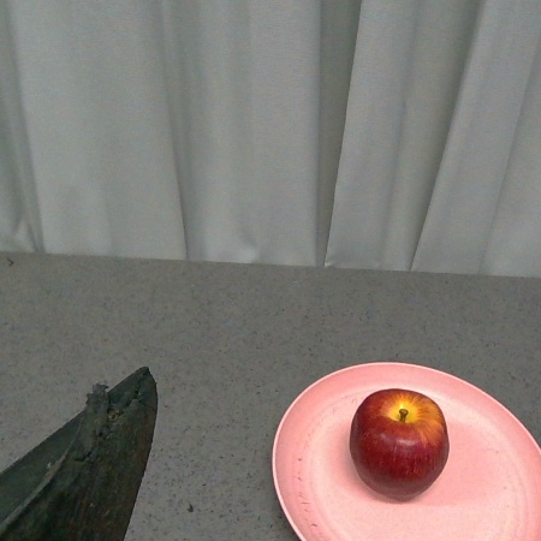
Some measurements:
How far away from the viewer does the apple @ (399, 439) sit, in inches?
roughly 13.7 in
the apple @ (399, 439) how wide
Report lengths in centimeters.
roughly 7.4 cm
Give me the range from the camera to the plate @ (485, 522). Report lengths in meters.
roughly 0.372 m
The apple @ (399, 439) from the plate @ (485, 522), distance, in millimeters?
roughly 104 mm
